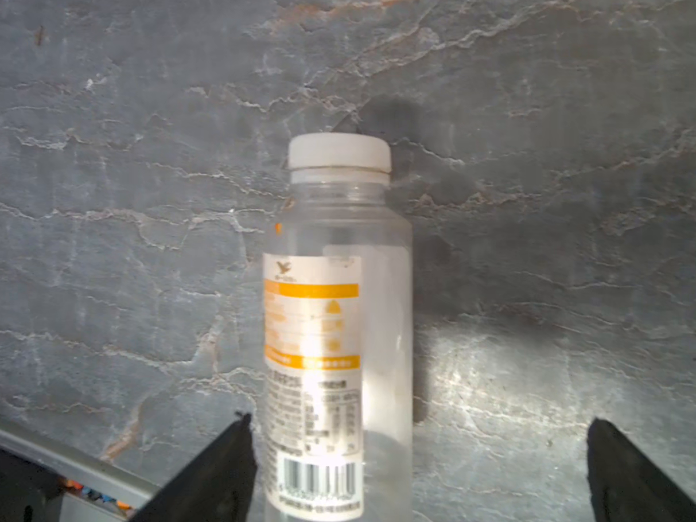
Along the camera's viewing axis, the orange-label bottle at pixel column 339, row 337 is 14 centimeters out.
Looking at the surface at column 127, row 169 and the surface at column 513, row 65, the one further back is the surface at column 127, row 169.
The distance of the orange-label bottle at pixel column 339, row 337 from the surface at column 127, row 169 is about 17 centimeters.
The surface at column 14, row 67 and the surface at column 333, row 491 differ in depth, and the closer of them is the surface at column 333, row 491.
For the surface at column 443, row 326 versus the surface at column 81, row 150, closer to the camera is the surface at column 443, row 326.
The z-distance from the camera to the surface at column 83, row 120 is 24 centimeters.
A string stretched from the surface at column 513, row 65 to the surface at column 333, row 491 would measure 17 centimeters.
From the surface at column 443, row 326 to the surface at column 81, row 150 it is 22 centimeters.
